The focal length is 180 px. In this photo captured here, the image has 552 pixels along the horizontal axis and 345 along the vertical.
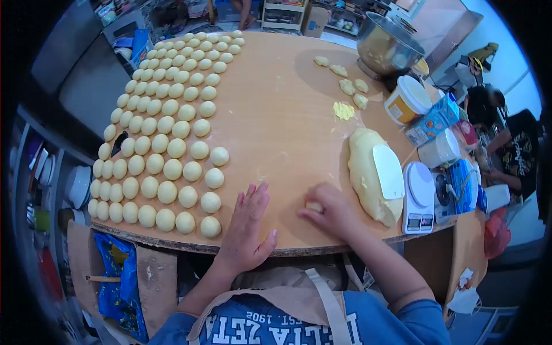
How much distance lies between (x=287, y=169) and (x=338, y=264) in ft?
0.896

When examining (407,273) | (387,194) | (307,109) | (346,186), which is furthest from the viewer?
(307,109)

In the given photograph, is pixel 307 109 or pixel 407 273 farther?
pixel 307 109

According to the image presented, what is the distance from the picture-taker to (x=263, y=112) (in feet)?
1.293

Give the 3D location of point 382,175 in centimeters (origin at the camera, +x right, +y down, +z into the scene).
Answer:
(21.4, -0.7, 32.5)

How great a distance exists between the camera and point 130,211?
0.905ft

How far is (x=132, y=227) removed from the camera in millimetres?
280

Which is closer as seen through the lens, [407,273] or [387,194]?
[407,273]

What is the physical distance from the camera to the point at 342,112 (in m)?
0.426

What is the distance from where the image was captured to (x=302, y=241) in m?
0.327

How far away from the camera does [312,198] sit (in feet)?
1.012

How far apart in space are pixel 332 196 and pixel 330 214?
0.033 metres

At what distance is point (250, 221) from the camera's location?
24.6 centimetres

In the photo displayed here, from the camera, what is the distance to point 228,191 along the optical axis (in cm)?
33.6

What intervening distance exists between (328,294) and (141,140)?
480 millimetres

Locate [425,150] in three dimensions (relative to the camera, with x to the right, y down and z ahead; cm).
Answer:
(45.2, -8.9, 40.6)

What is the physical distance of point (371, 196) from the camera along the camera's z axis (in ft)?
1.087

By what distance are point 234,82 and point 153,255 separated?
0.485m

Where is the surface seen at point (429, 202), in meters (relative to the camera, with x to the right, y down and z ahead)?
(0.422, 0.066, 0.365)

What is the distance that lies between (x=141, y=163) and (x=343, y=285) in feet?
1.715

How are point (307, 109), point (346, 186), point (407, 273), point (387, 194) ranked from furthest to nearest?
point (307, 109), point (346, 186), point (387, 194), point (407, 273)

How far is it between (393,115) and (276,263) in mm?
541
